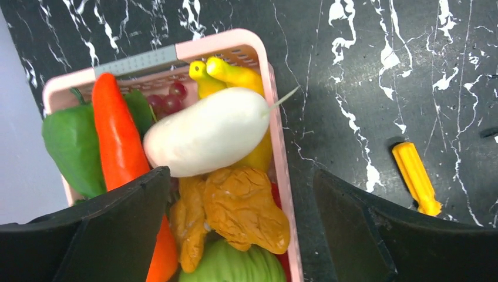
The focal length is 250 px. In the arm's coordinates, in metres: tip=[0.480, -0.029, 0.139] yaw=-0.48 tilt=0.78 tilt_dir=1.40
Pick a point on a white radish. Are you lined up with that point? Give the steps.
White radish: at (202, 138)
Where the gripper would land, going straight down: (262, 155)
Offset right in the picture: about -0.029 m
Offset up in the picture: about 0.019 m
Picture right, in the arm's axes = (cos(yaw), sin(yaw)) = (cos(-0.48), sin(-0.48)) = (0.887, -0.462)
Picture up, in the arm's axes = (-sin(yaw), cos(yaw)) = (0.462, 0.887)
Move = offset right * picture right + offset up * picture up = -0.029 * (0.887, -0.462) + 0.019 * (0.462, 0.887) = (-0.017, 0.030) m
Goal = tip + move = (0.480, -0.029) + (-0.017, 0.030) = (0.463, 0.001) m
Length of the move = sqrt((-0.017)^2 + 0.030^2) = 0.034 m
Lined up (within 0.02 m)? 0.034 >= 0.02, so no
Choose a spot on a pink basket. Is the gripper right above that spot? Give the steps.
Pink basket: at (235, 45)
Where the gripper would land, going straight down: (262, 155)
Offset right in the picture: about -0.014 m
Offset up in the picture: about 0.081 m
Picture right, in the arm's axes = (cos(yaw), sin(yaw)) = (cos(-0.48), sin(-0.48)) = (0.887, -0.462)
Picture up, in the arm's axes = (-sin(yaw), cos(yaw)) = (0.462, 0.887)
Move = offset right * picture right + offset up * picture up = -0.014 * (0.887, -0.462) + 0.081 * (0.462, 0.887) = (0.025, 0.078) m
Goal = tip + move = (0.480, -0.029) + (0.025, 0.078) = (0.505, 0.049) m
Length of the move = sqrt(0.025^2 + 0.078^2) = 0.082 m
Lined up (within 0.02 m)? 0.082 >= 0.02, so no
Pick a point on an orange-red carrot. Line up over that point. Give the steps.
Orange-red carrot: at (123, 158)
Where the gripper would land, going straight down: (262, 155)
Offset right in the picture: about -0.094 m
Offset up in the picture: about 0.001 m
Picture right, in the arm's axes = (cos(yaw), sin(yaw)) = (cos(-0.48), sin(-0.48)) = (0.887, -0.462)
Picture up, in the arm's axes = (-sin(yaw), cos(yaw)) = (0.462, 0.887)
Move = offset right * picture right + offset up * picture up = -0.094 * (0.887, -0.462) + 0.001 * (0.462, 0.887) = (-0.083, 0.044) m
Goal = tip + move = (0.480, -0.029) + (-0.083, 0.044) = (0.397, 0.015) m
Length of the move = sqrt((-0.083)^2 + 0.044^2) = 0.094 m
Already lined up (within 0.02 m)? 0.094 >= 0.02, so no
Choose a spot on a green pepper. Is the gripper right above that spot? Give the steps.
Green pepper: at (68, 127)
Where the gripper would land, going straight down: (262, 155)
Offset right in the picture: about -0.137 m
Offset up in the picture: about 0.022 m
Picture right, in the arm's axes = (cos(yaw), sin(yaw)) = (cos(-0.48), sin(-0.48)) = (0.887, -0.462)
Picture up, in the arm's axes = (-sin(yaw), cos(yaw)) = (0.462, 0.887)
Move = offset right * picture right + offset up * picture up = -0.137 * (0.887, -0.462) + 0.022 * (0.462, 0.887) = (-0.111, 0.083) m
Goal = tip + move = (0.480, -0.029) + (-0.111, 0.083) = (0.369, 0.054) m
Length of the move = sqrt((-0.111)^2 + 0.083^2) = 0.139 m
Lined up (within 0.02 m)? 0.139 >= 0.02, so no
